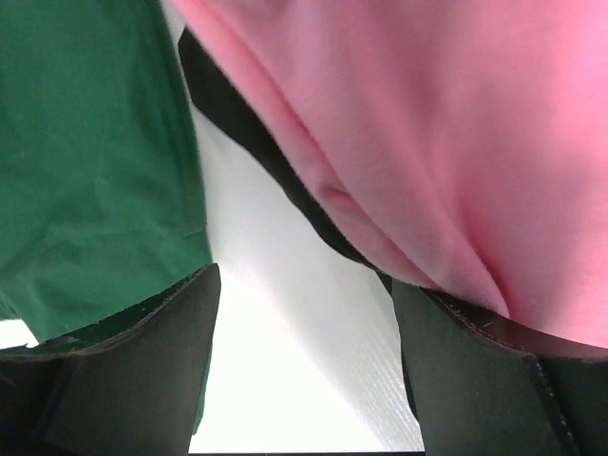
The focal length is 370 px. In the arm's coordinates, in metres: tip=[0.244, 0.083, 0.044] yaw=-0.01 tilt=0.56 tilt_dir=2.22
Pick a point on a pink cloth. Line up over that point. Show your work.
Pink cloth: pixel (442, 125)
Spot straight below the gripper: (330, 229)
Offset right in the image ~ 0.044 m
Offset up in the image ~ 0.057 m
Image right, in the arm's axes = (cos(yaw), sin(yaw)) = (cos(-0.01), sin(-0.01)) = (1.000, -0.010)
Image up, in the arm's axes = (-sin(yaw), cos(yaw)) = (0.010, 1.000)
Move = offset right * image right + offset up * image up = 0.044 * (1.000, -0.010) + 0.057 * (0.010, 1.000) = (0.045, 0.057) m
Target = tip + move = (0.244, 0.083) + (0.045, 0.057) = (0.289, 0.140) m
Distance to move = sqrt(0.045**2 + 0.057**2) = 0.073 m
Already lined up (within 0.02 m)? 0.073 >= 0.02, so no
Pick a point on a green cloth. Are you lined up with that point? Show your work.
Green cloth: pixel (102, 199)
Spot straight below the gripper: (330, 229)
Offset right in the image ~ -0.131 m
Offset up in the image ~ 0.003 m
Image right, in the arm's axes = (cos(yaw), sin(yaw)) = (cos(-0.01), sin(-0.01)) = (1.000, -0.010)
Image up, in the arm's axes = (-sin(yaw), cos(yaw)) = (0.010, 1.000)
Move = offset right * image right + offset up * image up = -0.131 * (1.000, -0.010) + 0.003 * (0.010, 1.000) = (-0.131, 0.004) m
Target = tip + move = (0.244, 0.083) + (-0.131, 0.004) = (0.113, 0.087) m
Distance to move = sqrt((-0.131)**2 + 0.004**2) = 0.131 m
Lined up (within 0.02 m)? 0.131 >= 0.02, so no
